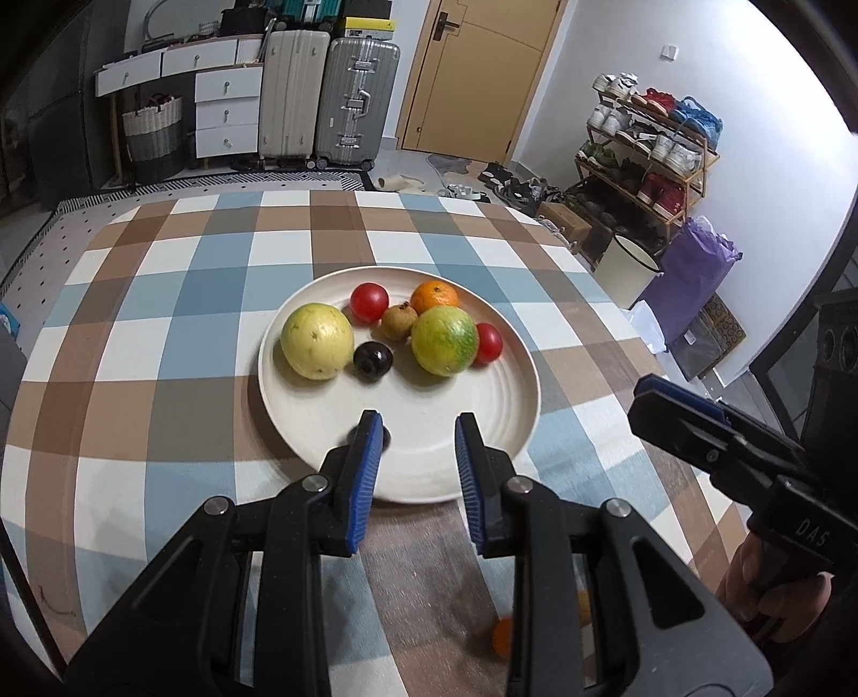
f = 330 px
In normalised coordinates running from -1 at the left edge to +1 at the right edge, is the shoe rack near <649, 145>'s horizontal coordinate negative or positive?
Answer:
Positive.
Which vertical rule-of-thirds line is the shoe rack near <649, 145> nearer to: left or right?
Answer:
Right.
